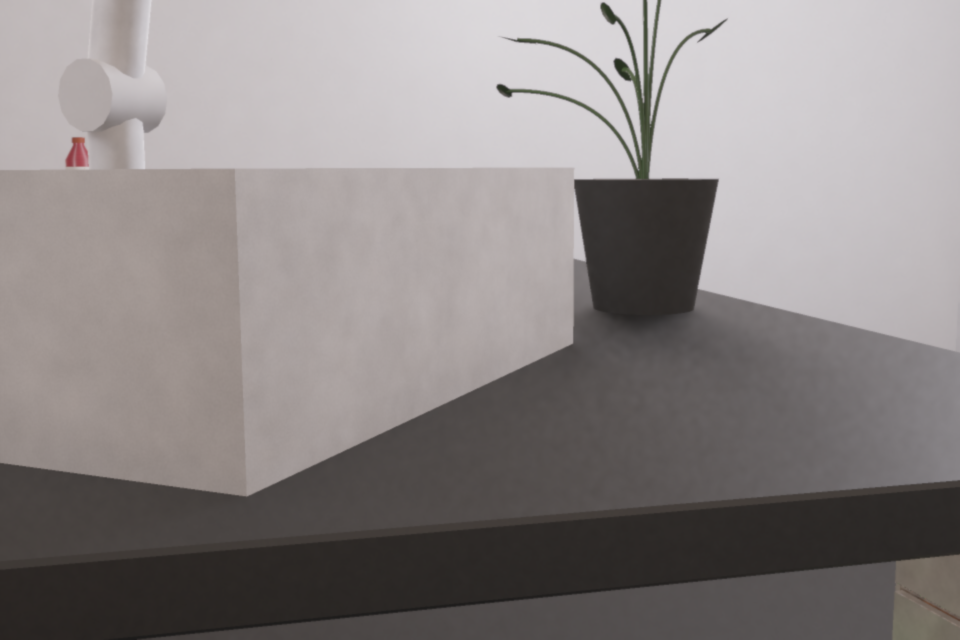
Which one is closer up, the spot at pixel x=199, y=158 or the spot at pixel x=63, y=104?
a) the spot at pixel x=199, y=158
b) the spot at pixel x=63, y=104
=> b
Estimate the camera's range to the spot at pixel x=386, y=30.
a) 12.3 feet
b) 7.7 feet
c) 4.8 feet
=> a
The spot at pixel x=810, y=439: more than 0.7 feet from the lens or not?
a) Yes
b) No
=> a
